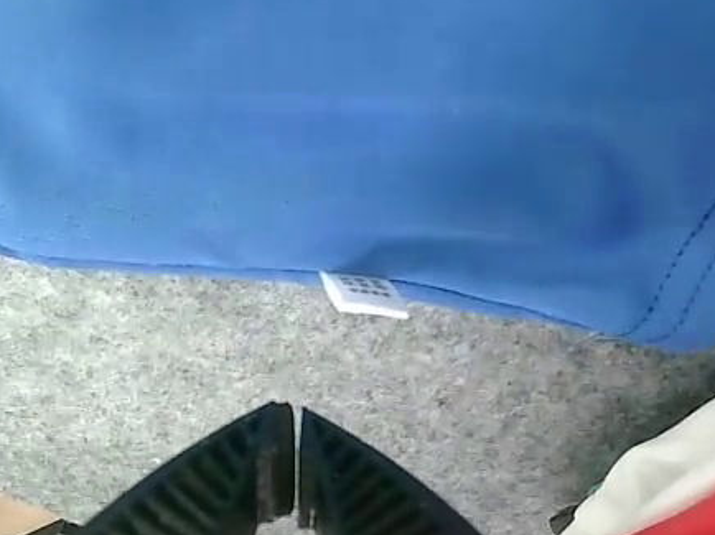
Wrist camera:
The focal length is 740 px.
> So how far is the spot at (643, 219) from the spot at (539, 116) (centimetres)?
3.0
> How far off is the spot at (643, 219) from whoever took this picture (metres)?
0.143
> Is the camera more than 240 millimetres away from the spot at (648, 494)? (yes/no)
no
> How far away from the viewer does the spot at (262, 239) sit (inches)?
5.6
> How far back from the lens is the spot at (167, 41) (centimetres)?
12.7
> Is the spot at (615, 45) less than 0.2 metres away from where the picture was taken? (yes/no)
yes
